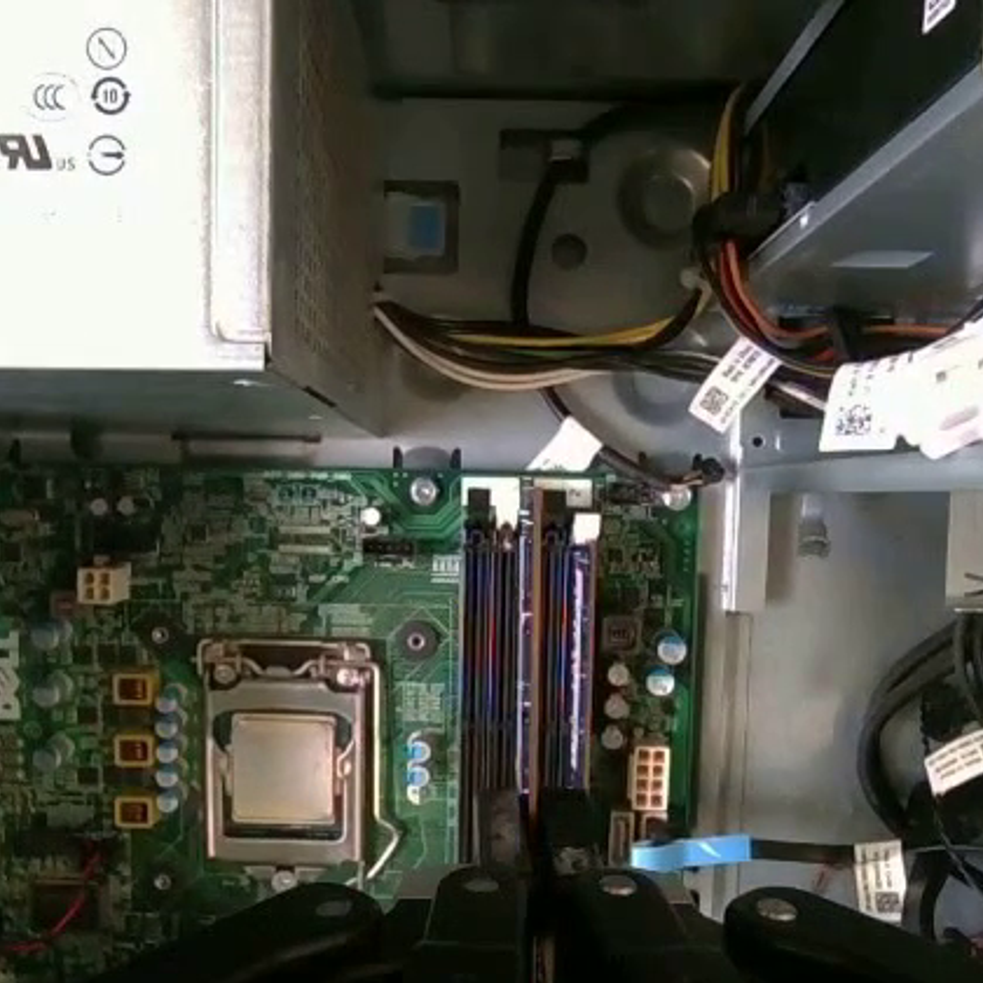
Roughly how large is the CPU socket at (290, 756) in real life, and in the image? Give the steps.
Actual size ≈ 6.7 cm
Endpoints: (290, 640), (290, 864)
Size in the image = 864 − 640 = 224 px
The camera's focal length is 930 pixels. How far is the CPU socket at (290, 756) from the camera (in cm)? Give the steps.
Depth = focal length × actual size / size in the image = 930 × 6.7 / 224 = 27.8 cm
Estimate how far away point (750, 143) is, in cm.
22.2
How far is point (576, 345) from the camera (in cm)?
26.4
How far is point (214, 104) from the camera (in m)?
0.120
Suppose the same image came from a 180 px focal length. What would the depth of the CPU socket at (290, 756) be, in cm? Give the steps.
Depth = focal length × actual size / size in the image = 180 × 6.7 / 224 = 5.4 cm
